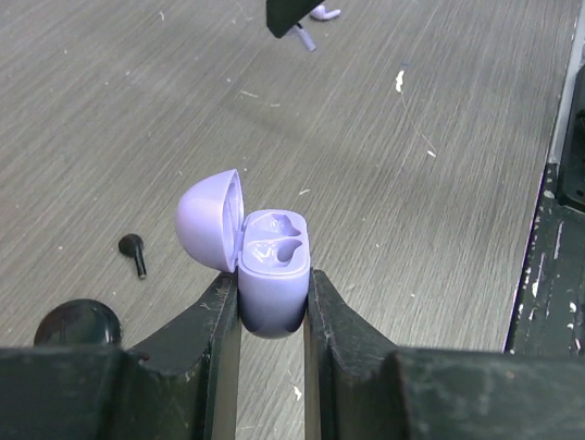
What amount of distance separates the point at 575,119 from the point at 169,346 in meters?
0.459

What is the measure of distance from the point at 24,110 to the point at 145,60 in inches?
4.47

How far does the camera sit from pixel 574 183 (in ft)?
1.215

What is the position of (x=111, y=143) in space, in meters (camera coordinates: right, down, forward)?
(-0.146, -0.062, 0.338)

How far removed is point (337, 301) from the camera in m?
0.110

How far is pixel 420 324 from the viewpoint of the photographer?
0.295 meters

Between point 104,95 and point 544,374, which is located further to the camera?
point 104,95

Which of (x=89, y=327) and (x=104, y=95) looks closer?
(x=89, y=327)

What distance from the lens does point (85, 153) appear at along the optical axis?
1.081ft

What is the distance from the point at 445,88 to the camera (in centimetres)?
42.5

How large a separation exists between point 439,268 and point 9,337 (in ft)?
0.965

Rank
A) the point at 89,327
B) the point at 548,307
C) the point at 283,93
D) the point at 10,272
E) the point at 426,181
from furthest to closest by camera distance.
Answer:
the point at 283,93 > the point at 426,181 > the point at 548,307 > the point at 10,272 > the point at 89,327

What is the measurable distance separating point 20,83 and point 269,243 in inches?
13.81

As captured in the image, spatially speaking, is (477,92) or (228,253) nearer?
(228,253)

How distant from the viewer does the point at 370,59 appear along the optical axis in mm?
434

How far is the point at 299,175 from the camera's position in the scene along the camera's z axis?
346 millimetres

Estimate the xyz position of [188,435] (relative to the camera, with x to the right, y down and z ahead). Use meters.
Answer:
(-0.015, 0.031, 0.061)

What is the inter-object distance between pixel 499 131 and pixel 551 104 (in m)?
0.080

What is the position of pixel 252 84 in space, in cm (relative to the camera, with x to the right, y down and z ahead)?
(-3.7, -12.4, 39.3)

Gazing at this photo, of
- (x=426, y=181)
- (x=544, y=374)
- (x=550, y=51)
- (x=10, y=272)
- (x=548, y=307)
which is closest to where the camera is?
(x=544, y=374)

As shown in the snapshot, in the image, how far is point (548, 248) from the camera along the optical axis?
34.3 cm

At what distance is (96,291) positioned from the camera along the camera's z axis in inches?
10.82

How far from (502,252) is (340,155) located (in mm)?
149
